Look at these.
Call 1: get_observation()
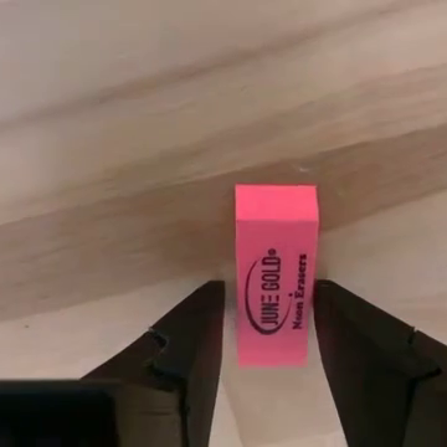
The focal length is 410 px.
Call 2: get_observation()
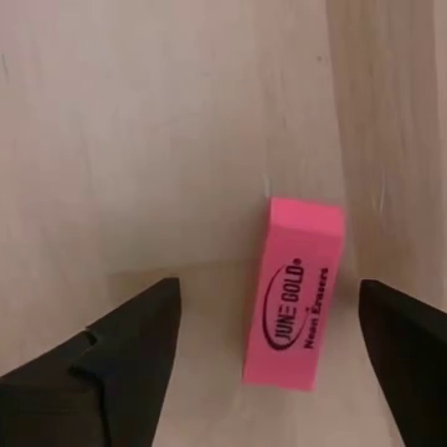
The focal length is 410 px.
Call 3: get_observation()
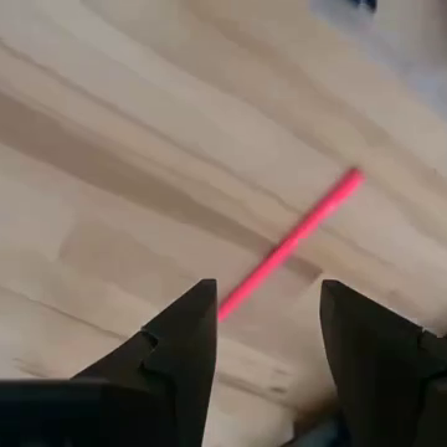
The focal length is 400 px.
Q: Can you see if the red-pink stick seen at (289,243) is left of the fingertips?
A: no
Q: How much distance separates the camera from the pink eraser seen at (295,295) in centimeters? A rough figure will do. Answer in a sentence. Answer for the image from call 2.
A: The camera is 10 cm from the pink eraser seen at (295,295).
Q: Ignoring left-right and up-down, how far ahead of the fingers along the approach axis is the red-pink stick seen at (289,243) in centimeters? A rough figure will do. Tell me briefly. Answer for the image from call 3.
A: 13 cm from the fingertips.
